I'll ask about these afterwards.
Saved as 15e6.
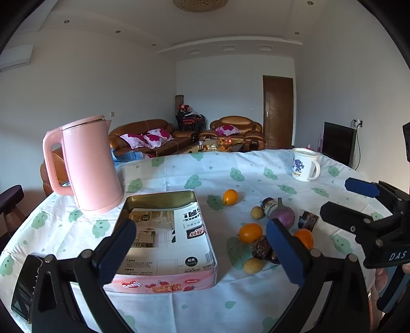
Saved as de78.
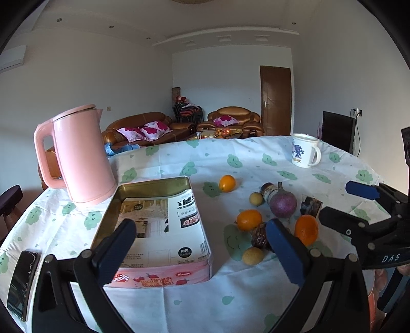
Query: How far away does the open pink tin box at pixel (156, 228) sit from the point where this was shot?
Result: I'd say 9.6 inches.
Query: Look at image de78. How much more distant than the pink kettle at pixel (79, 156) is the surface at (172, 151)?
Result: Something like 8.4 inches.
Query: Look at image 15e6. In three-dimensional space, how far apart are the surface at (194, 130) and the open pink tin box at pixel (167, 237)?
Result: That's roughly 159.7 inches.
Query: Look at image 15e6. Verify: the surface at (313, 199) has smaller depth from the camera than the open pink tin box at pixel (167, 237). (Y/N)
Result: N
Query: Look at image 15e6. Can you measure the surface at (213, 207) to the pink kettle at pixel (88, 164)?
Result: I'd say 11.9 inches.
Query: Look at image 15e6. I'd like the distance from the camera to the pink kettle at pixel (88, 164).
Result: About 11.3 inches from the camera.
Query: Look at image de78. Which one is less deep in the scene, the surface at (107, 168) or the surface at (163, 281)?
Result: I'd say the surface at (163, 281).
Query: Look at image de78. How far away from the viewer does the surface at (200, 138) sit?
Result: The surface at (200, 138) sits about 81.4 inches away.
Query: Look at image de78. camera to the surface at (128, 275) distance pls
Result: The depth is 5.1 inches.
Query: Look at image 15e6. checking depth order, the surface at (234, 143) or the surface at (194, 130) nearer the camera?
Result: The surface at (234, 143), it seems.
